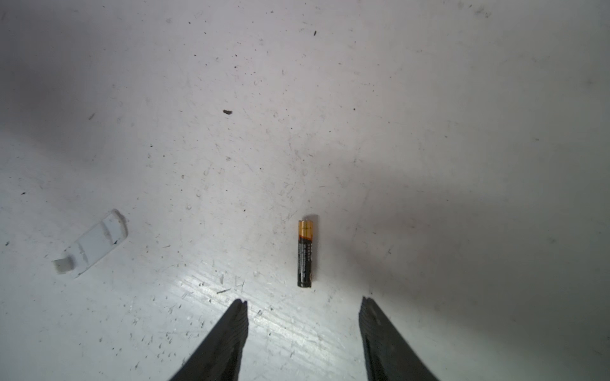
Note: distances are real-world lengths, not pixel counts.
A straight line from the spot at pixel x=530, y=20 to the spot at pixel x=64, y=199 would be 0.395 meters long.
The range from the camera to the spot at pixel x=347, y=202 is 0.157 meters.
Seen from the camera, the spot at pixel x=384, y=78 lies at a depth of 0.163 meters.
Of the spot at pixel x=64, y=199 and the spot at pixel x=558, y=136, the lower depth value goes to the spot at pixel x=558, y=136.
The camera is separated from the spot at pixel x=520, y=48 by 0.154 meters.
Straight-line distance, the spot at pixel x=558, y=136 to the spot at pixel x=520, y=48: 0.064 meters.
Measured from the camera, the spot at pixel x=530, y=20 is 0.155 meters away.
